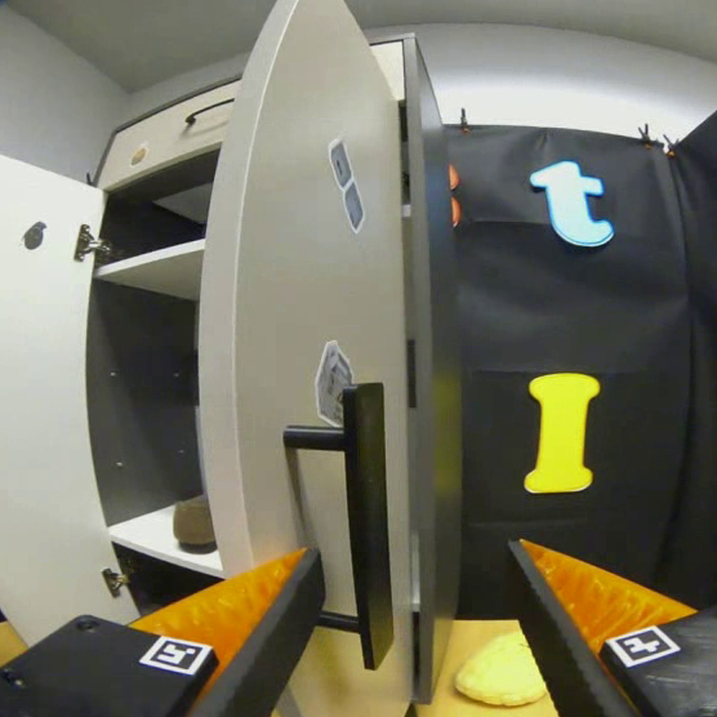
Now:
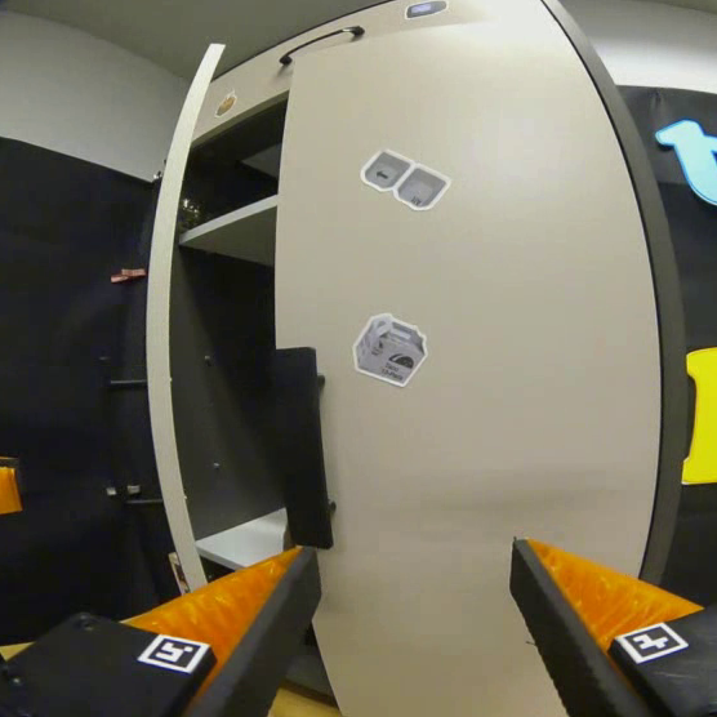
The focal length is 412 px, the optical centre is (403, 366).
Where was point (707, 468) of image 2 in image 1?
[554, 479]
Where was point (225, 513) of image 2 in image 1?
[127, 505]
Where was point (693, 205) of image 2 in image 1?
[553, 244]
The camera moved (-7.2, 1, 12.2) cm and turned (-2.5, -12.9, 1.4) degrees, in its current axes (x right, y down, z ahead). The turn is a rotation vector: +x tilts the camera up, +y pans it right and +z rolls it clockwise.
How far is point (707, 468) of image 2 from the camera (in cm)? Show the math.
Match in image 1: (554, 479)
Lens distortion: too large to triangulate
Estimated depth ≈ 63.8 cm
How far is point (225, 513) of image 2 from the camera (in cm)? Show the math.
Match in image 1: (127, 505)
Lens distortion: too large to triangulate
Estimated depth ≈ 49.7 cm
